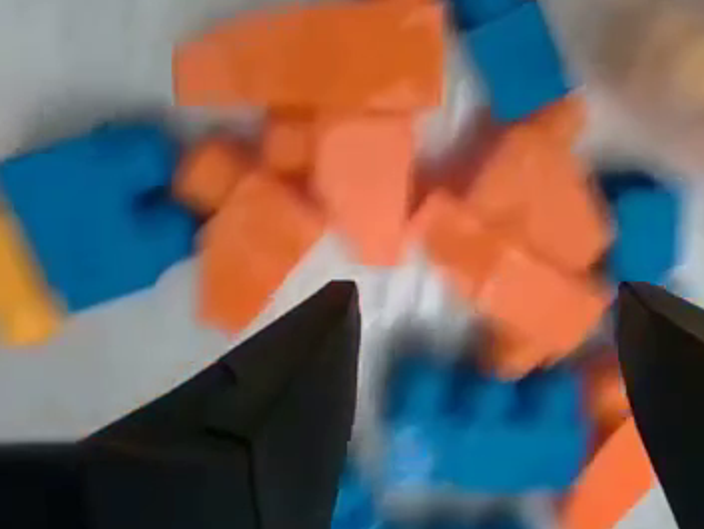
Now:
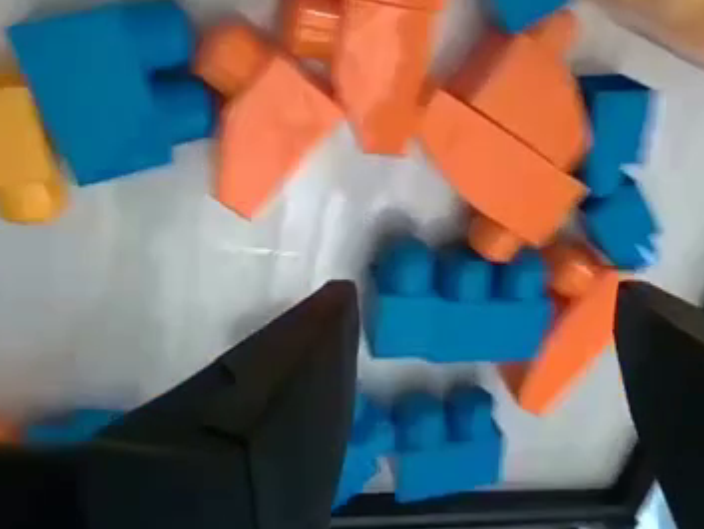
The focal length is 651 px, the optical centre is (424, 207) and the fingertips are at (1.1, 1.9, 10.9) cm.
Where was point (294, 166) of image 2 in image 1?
[278, 285]
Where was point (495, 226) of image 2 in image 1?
[515, 339]
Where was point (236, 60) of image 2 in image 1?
[213, 181]
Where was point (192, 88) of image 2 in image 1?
[170, 211]
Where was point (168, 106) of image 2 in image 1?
[149, 229]
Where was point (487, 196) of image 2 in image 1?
[500, 306]
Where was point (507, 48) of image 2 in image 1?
[506, 141]
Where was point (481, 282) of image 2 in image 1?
[505, 401]
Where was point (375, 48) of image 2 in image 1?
[357, 157]
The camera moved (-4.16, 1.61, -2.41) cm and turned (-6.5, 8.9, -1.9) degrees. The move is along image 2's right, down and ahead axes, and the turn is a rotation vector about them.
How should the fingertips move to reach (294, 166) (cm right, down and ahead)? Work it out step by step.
Same point in image 1: (278, 285)
Lens distortion: small
With the camera's turn undone = (278, 285) rotated by (6.5, -8.9, 1.9) degrees = (167, 206)
Disparity in x = 167 - 294 = -127 px
Pixels from centre = 167 - 424 = -257 px
Depth = (focal length * move right - pixels from centre * move ahead) / disparity = (651 * (-4.16) - (-257) * (-2.41)) / (-127) = (-2708.16 - 619.37) / (-127) = -3327.53 / (-127) = 26.2 cm
Right of the camera = (x - centre x) * depth / focal length = (294 - 424) * 26.2 / 651 = -5.2 cm
Down from the camera = (y - centre y) * depth / focal length = (166 - 207) * 26.2 / 651 = -1.7 cm
From the fingertips = (right, down, depth) - fingertips = (-5.2, -1.7, 26.2) - (1.1, 1.9, 10.9) = (-6.3, -3.6, 15.3) cm
Is that point where the fingertips would close? no
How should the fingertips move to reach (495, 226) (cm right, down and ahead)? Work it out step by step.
Same point in image 1: (515, 339)
Lens distortion: small
With the camera's turn undone = (515, 339) rotated by (6.5, -8.9, 1.9) degrees = (409, 264)
Disparity in x = 409 - 495 = -86 px
Pixels from centre = 409 - 424 = -15 px
Depth = (focal length * move right - pixels from centre * move ahead) / disparity = (651 * (-4.16) - (-15) * (-2.41)) / (-86) = (-2708.16 - 36.15) / (-86) = -2744.31 / (-86) = 31.9 cm
Right of the camera = (x - centre x) * depth / focal length = (495 - 424) * 31.9 / 651 = 3.5 cm
Down from the camera = (y - centre y) * depth / focal length = (226 - 207) * 31.9 / 651 = 0.9 cm
From the fingertips = (right, down, depth) - fingertips = (3.5, 0.9, 31.9) - (1.1, 1.9, 10.9) = (2.4, -1.0, 21.0) cm
Is that point where the fingertips would close? no
